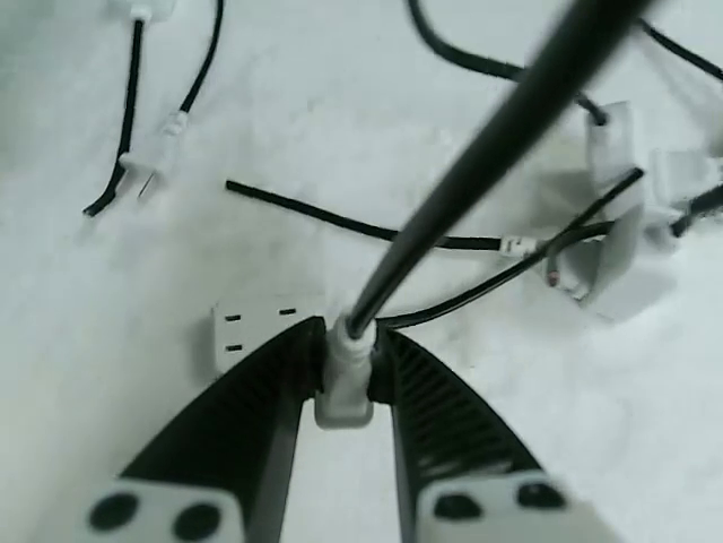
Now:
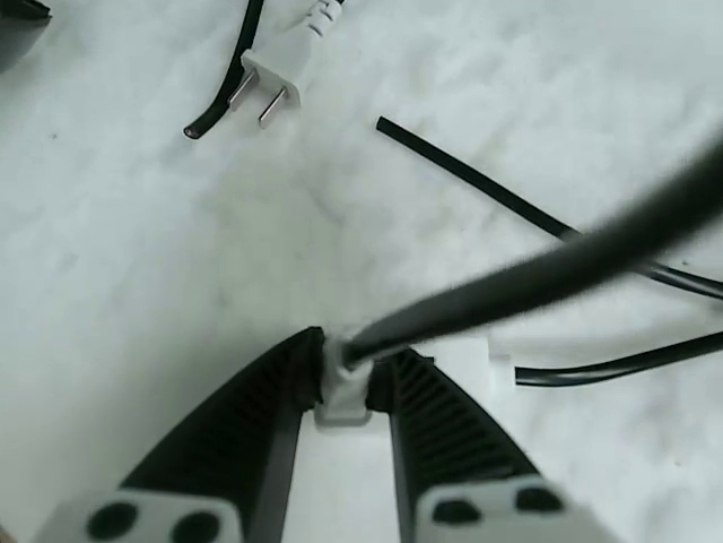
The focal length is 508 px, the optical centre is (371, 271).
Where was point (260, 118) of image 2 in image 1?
[139, 195]
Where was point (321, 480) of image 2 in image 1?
hidden
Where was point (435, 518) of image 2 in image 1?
on the gripper
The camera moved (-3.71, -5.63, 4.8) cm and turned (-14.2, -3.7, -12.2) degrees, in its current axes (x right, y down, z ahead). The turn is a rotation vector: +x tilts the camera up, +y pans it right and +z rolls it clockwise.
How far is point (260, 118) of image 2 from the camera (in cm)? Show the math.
Match in image 1: (139, 195)
Lens distortion: small
Without the rotation = (139, 195) rotated by (14.2, 3.7, 12.2) degrees = (196, 15)
Shift in y = 15 - 118 = -103 px
Pixels from centre = 15 - 271 = -256 px
Depth = (focal length × move down - pixels from centre × move ahead) / shift = (508 × (-5.63) - (-256) × 4.8) / (-103) = (-2860.04 - (-1228.8)) / (-103) = -1631.24 / (-103) = 15.8 cm
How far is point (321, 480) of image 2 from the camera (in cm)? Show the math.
Match in image 1: hidden, so can't triangulate
Estimated depth ≈ 15.2 cm
